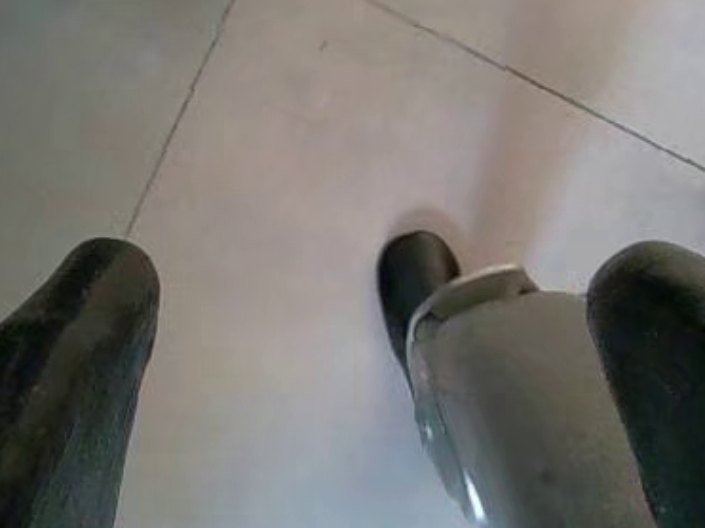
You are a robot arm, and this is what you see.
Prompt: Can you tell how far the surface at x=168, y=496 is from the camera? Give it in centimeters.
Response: Depth: 65.2cm.

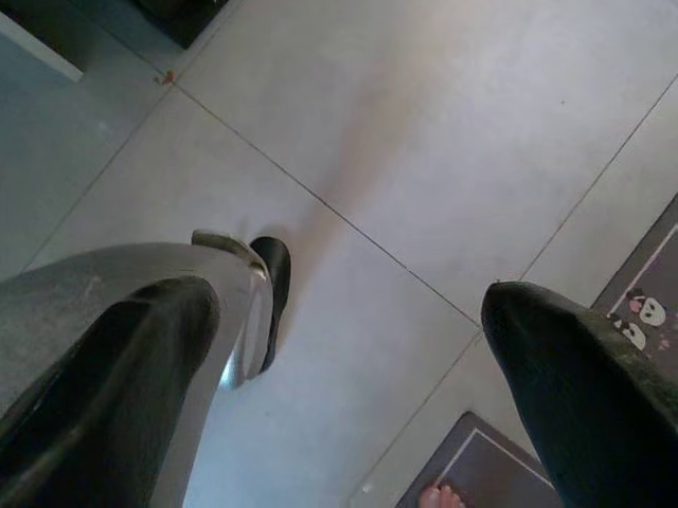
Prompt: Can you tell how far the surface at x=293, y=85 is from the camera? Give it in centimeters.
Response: Depth: 58.7cm.

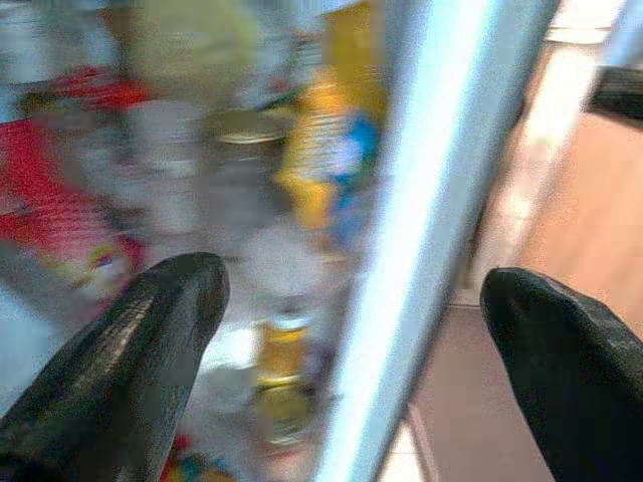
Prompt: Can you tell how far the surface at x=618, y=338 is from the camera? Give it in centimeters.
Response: Depth: 6.6cm.

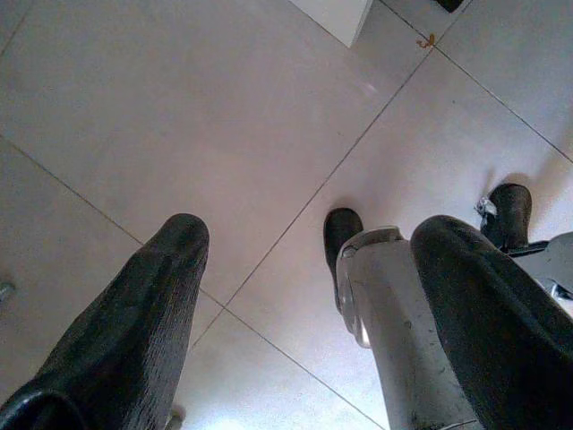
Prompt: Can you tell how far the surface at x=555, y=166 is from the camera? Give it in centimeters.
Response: Depth: 58.6cm.

